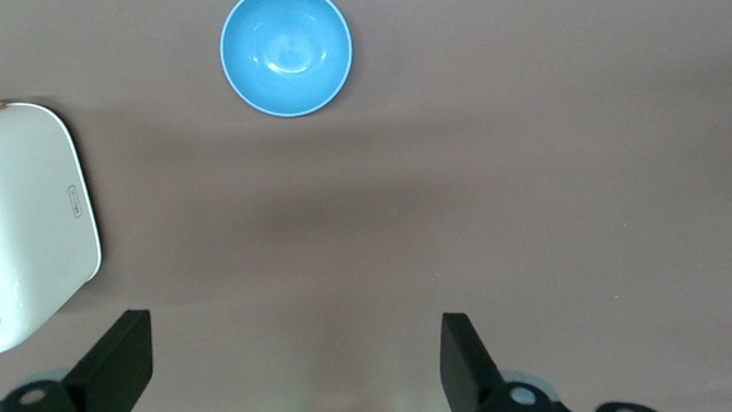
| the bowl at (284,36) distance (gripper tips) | 40.6cm |
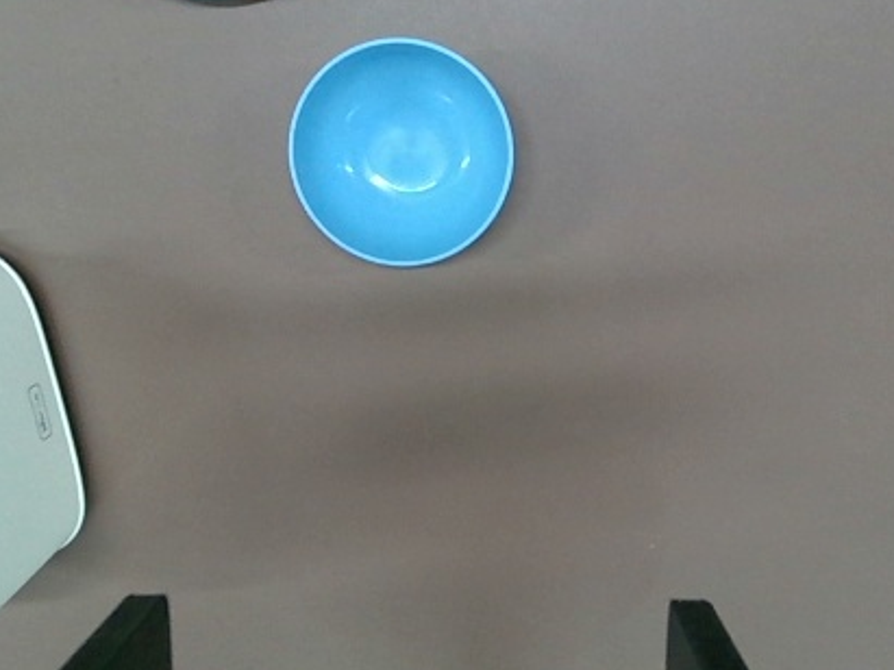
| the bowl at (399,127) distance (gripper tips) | 40.8cm |
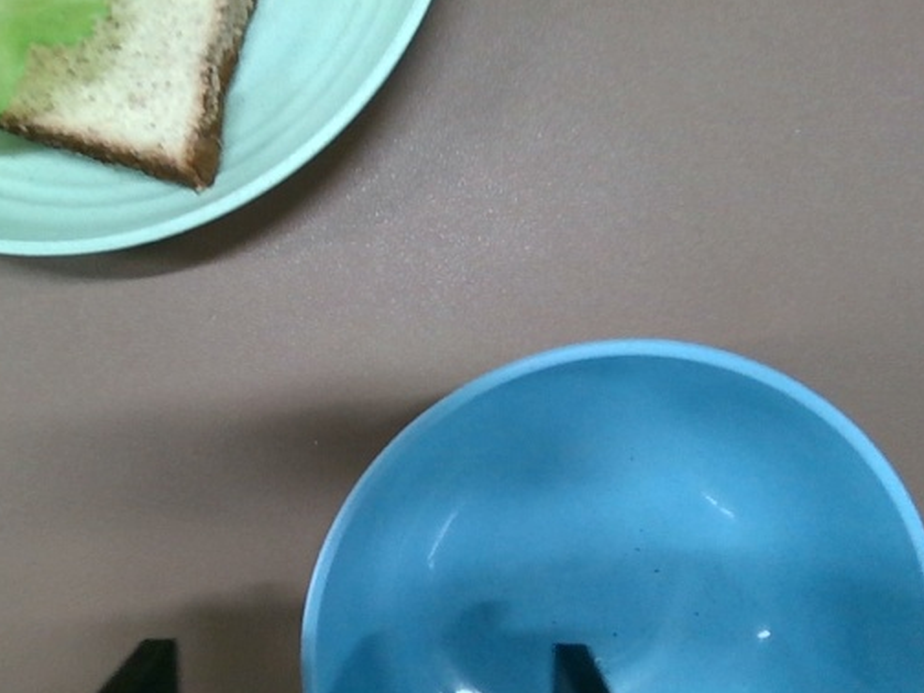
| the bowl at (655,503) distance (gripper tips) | 8.2cm |
